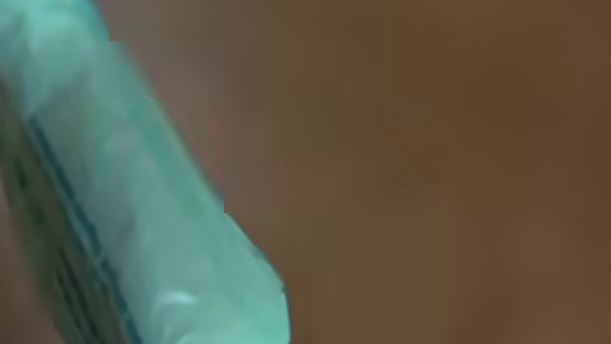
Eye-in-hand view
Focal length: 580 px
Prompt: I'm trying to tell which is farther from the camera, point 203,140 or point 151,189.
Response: point 203,140

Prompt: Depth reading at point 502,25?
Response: 16.4 inches

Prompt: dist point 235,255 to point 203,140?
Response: 9.2 inches

